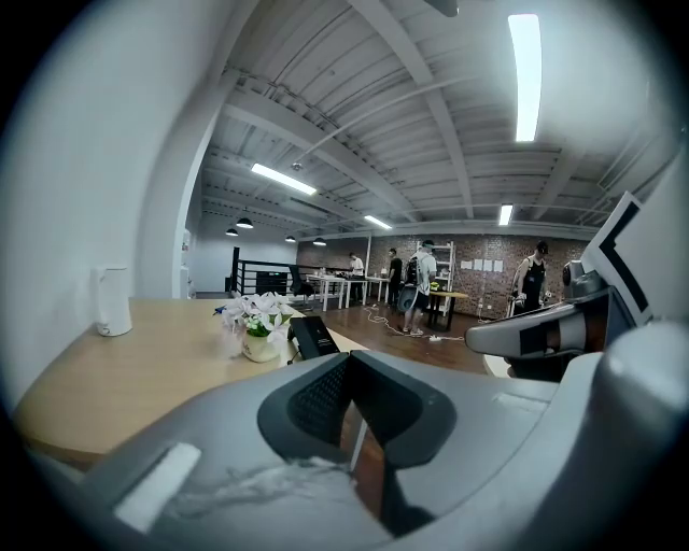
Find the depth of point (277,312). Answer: 0.42 m.
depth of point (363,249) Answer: That's 5.64 m.
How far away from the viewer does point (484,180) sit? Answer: It's roughly 2.29 m from the lens.
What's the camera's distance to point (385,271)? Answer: The camera is 5.65 m from point (385,271).
